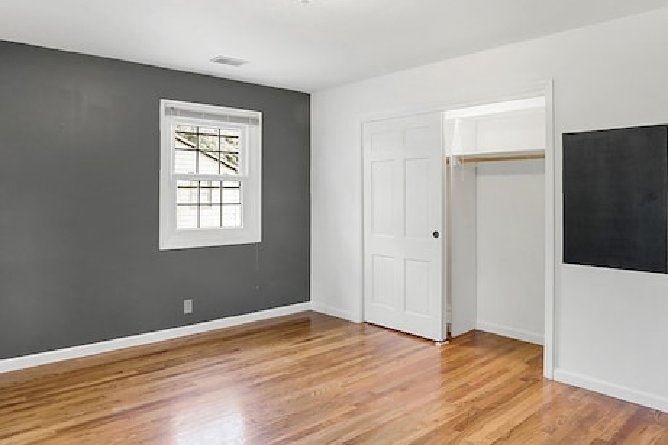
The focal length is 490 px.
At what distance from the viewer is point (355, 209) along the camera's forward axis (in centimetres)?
530

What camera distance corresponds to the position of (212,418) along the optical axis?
3.04 meters

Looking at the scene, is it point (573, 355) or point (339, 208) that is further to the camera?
point (339, 208)

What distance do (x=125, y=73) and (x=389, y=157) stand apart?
2611mm

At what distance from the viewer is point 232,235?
512 cm

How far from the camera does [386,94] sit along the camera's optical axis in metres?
4.90

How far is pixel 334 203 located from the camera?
18.2 ft

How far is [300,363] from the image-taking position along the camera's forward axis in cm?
404

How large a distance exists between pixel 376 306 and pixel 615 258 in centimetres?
239

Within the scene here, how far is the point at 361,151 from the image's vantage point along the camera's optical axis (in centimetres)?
521

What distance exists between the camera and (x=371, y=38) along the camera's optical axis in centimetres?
374

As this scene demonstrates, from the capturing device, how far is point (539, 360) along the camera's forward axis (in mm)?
4162

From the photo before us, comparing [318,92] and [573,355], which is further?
[318,92]

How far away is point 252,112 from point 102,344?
2.70 m

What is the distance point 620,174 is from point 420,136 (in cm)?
176

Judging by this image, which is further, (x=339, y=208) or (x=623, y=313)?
(x=339, y=208)

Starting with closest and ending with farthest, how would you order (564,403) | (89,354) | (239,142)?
(564,403) < (89,354) < (239,142)

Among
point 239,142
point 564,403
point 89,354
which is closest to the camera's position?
point 564,403

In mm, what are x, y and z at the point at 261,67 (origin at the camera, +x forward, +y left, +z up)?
(4555, 687, 1467)

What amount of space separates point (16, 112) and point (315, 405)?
3166 millimetres

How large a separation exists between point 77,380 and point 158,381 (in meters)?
0.61

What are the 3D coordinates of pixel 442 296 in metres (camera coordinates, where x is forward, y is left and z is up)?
(4.60, -0.99, -0.67)

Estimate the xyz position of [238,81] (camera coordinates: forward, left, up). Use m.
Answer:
(5.08, 1.01, 1.48)
